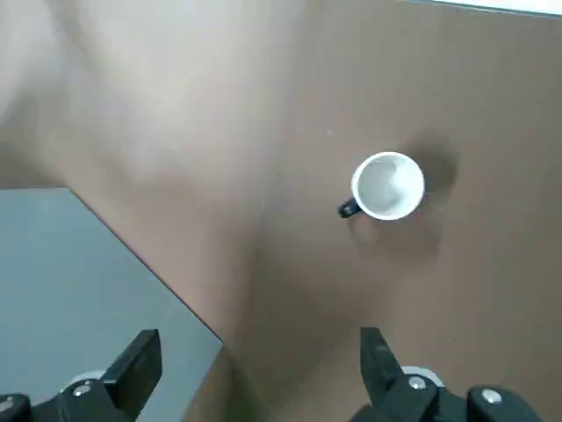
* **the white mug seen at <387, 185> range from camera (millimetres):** 553
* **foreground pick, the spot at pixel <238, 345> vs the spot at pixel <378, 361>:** spot at pixel <378, 361>
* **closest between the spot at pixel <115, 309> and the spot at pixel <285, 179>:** spot at pixel <115, 309>
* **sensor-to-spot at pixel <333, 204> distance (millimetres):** 570
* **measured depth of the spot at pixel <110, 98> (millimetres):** 592
